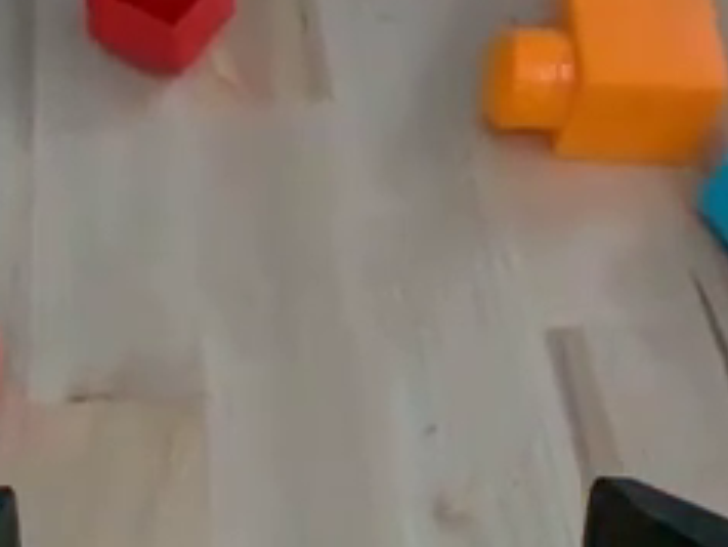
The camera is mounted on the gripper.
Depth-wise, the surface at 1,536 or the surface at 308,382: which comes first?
surface at 1,536
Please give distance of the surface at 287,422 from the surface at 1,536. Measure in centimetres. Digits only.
15.0
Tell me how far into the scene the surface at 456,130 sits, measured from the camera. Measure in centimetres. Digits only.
29.8
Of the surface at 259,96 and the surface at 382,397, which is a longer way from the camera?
surface at 259,96
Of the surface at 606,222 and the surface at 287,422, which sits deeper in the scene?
surface at 606,222
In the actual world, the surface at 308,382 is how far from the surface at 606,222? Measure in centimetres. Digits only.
9.7
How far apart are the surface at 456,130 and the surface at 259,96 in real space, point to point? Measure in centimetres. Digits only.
5.7
